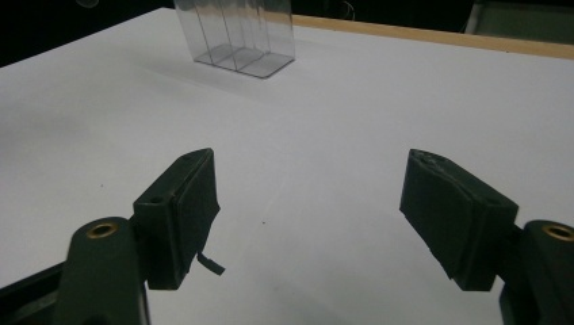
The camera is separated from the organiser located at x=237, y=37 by 29.9 centimetres.
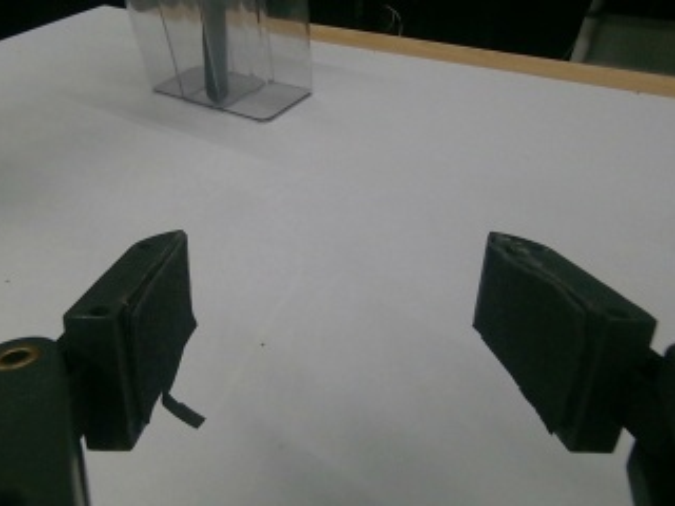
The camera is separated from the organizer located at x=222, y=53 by 29.2 centimetres.
